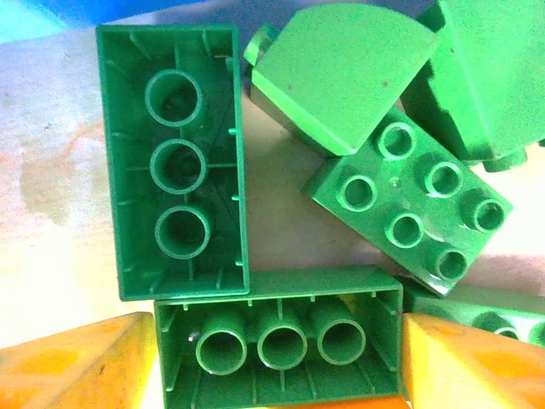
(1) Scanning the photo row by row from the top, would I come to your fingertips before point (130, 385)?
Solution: yes
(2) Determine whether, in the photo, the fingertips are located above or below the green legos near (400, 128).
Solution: below
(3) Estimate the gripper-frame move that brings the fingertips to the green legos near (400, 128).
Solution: 30 mm to the right; 49 mm up; 12 mm forward
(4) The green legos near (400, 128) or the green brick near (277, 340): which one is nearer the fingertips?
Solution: the green brick
